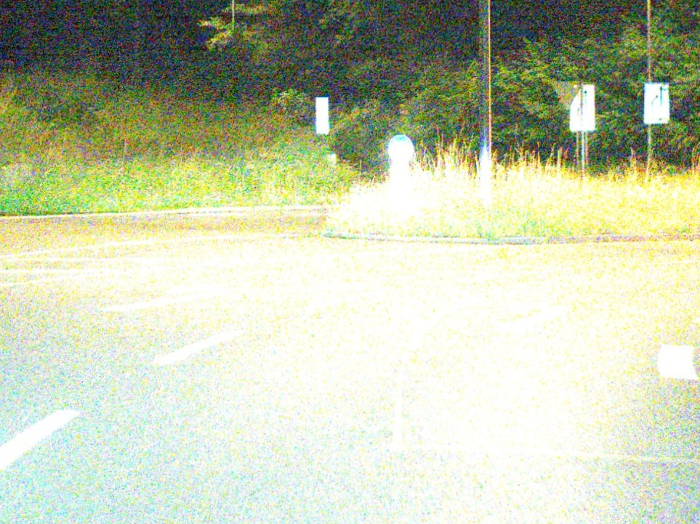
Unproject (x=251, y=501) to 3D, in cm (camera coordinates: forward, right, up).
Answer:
(1051, -41, -100)

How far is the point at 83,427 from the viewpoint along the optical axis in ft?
42.6

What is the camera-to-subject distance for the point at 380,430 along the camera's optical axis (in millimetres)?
13383

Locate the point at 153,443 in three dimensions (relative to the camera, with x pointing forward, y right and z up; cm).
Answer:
(1241, -98, -90)

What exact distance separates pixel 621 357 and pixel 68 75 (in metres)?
36.4

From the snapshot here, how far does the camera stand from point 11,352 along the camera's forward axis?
56.5 feet

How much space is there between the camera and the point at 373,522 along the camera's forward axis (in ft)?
32.9

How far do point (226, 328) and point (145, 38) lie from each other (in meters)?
49.3

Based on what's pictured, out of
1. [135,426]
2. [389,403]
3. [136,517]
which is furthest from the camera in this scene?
[389,403]

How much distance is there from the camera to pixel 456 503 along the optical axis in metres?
10.7

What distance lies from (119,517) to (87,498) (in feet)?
1.24

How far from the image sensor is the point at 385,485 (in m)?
11.1

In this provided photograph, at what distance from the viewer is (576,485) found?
37.3ft

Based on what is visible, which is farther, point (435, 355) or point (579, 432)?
point (435, 355)

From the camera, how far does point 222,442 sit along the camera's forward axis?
41.2ft

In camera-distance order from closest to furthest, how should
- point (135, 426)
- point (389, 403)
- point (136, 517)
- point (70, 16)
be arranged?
point (136, 517) < point (135, 426) < point (389, 403) < point (70, 16)

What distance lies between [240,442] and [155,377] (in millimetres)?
3427

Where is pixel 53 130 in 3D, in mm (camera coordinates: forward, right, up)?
(48956, -5853, 2576)

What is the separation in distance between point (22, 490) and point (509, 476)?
2.32 metres

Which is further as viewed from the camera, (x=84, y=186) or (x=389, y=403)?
(x=84, y=186)

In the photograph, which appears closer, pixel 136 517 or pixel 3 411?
pixel 136 517

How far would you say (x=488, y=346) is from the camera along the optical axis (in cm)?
1928

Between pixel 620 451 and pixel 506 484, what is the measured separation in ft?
4.61
